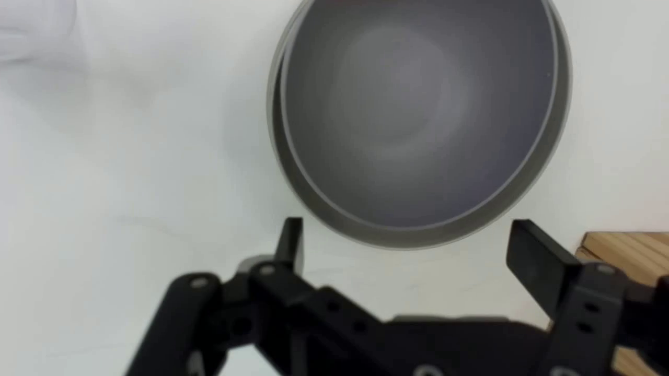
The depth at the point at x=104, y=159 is 310 millimetres.
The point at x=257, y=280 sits 110 millimetres from the camera.
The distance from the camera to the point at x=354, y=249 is 381 millimetres.
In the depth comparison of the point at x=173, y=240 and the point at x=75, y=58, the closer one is the point at x=75, y=58.
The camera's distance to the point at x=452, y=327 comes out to 94 millimetres.
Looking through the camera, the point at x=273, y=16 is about 285 millimetres away.
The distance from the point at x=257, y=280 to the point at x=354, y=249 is 276 millimetres.
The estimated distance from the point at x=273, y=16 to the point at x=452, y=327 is 262 millimetres.
